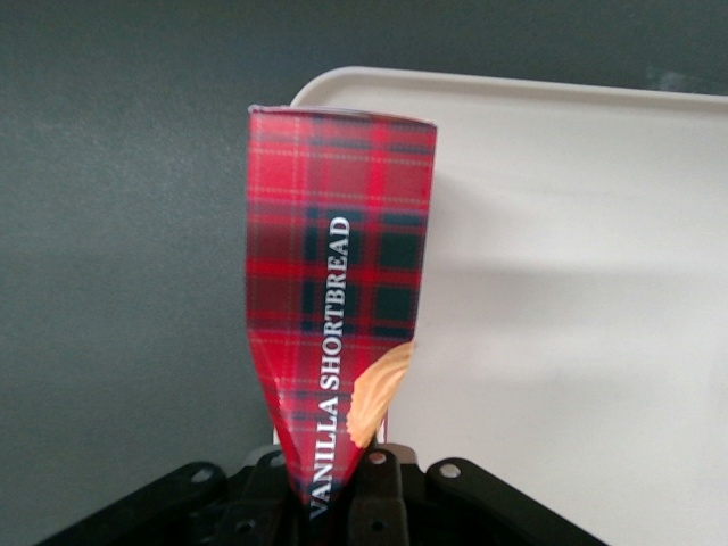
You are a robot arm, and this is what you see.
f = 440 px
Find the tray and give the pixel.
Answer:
column 592, row 284
